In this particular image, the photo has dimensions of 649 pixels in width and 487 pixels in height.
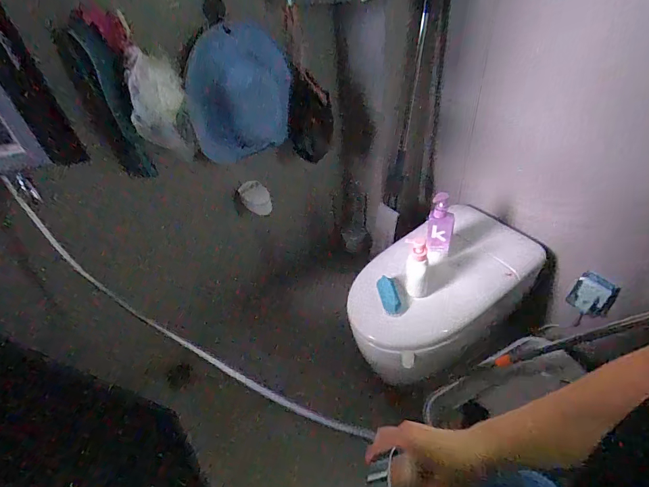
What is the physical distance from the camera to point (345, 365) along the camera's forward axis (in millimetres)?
1456

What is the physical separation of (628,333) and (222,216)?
1.20m

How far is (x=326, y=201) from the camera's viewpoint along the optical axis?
1.35m

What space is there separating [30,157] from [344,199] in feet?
2.85

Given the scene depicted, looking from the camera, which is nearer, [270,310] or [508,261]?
[508,261]

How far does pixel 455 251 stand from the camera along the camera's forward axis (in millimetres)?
1327

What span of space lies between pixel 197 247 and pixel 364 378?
778mm

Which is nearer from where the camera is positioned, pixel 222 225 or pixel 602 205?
pixel 602 205

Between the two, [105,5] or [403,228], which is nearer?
[105,5]

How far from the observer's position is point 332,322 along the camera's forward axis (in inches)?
58.13

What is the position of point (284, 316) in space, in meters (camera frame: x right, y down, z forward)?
(-0.151, 0.281, 1.475)

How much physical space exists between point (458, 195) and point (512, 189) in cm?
18.0

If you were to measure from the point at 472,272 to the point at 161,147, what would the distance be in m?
1.01

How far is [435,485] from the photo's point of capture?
359 millimetres

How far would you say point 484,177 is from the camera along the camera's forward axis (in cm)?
120.4

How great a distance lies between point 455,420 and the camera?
1.26 metres

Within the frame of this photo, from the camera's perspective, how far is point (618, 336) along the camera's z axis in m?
0.91

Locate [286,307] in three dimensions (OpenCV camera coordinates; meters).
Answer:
(-0.143, 0.244, 1.472)

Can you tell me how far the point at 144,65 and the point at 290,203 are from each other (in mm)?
621

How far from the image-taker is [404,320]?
1191 mm

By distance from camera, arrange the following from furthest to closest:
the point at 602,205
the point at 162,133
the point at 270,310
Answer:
the point at 270,310, the point at 602,205, the point at 162,133

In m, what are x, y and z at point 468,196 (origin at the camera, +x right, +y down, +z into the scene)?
(0.501, -0.164, 1.345)

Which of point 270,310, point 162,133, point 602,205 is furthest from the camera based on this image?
point 270,310
